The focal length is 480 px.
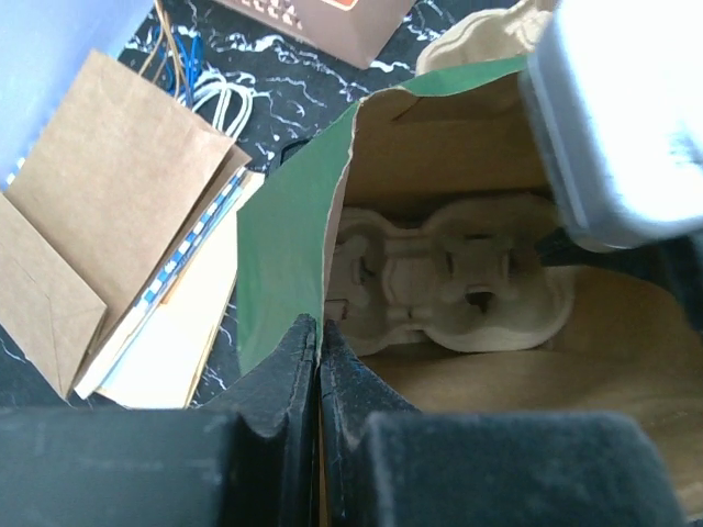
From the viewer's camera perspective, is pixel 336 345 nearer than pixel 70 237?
Yes

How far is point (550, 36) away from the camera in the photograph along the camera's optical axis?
0.081m

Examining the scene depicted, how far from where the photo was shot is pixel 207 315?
0.464 metres

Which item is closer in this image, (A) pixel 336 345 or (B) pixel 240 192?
(A) pixel 336 345

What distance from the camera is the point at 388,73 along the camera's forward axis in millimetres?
493

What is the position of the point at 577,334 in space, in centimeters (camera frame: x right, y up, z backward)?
(13.1, -4.1, -28.3)

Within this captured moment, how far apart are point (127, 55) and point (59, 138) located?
0.447ft

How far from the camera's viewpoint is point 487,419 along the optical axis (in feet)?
0.110

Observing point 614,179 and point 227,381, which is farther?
point 227,381

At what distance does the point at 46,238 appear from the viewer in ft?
1.646

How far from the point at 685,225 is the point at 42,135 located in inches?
25.37

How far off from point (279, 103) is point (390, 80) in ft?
0.395

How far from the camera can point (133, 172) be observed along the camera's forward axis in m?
0.475

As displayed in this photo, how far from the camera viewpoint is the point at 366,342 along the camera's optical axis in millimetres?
321

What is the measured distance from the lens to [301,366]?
98 millimetres

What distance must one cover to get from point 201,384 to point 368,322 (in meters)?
0.220

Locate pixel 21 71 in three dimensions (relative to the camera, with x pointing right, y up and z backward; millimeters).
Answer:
(-369, 214, -506)
